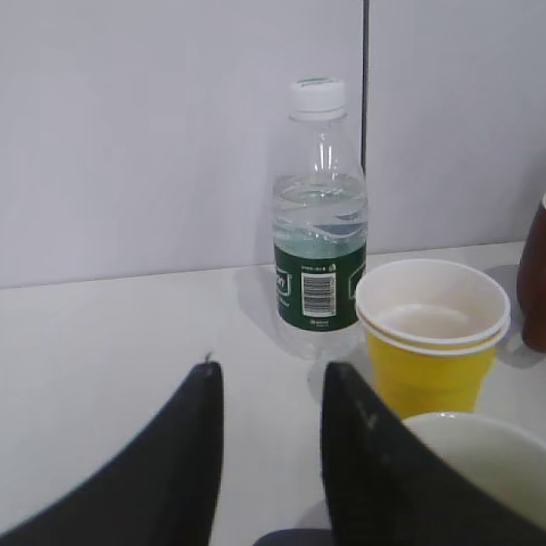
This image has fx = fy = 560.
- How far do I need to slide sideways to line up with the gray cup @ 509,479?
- 0.09 m right.
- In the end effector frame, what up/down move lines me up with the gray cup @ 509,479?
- 0.07 m down.
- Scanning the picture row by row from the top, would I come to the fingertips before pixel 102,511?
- Yes.
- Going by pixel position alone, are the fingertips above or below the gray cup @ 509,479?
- Above.
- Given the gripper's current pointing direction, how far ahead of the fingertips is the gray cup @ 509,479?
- 0.06 m.
